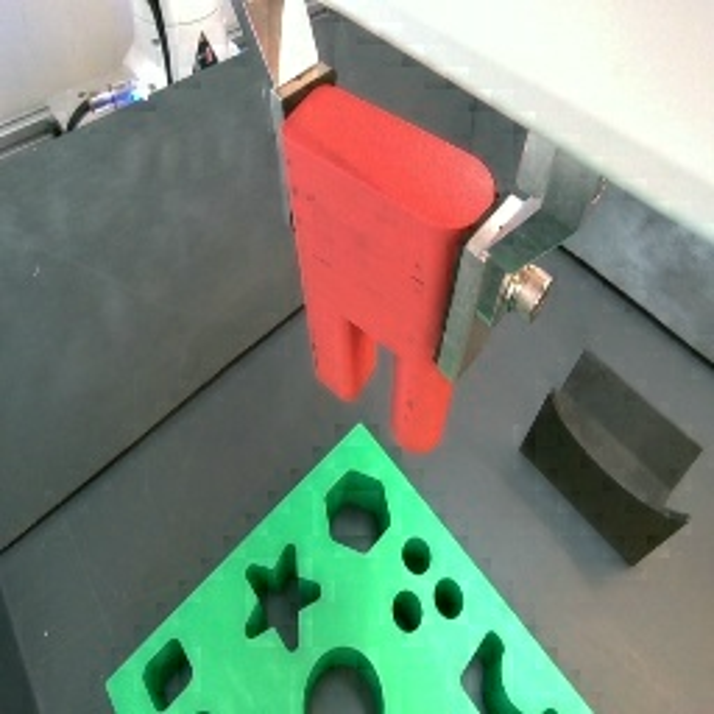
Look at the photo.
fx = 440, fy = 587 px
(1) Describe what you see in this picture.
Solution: A gripper holds a red two-pronged piece above a dark surface, near a green board with shaped cutouts and a dark block with a curved side.
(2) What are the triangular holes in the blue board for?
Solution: The board is green, not blue, and its visible holes include a star, a hexagon and circles rather than triangles.
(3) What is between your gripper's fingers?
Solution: A red piece with prongs
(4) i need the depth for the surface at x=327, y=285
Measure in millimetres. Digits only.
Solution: 160
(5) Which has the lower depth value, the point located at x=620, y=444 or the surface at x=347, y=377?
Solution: surface at x=347, y=377
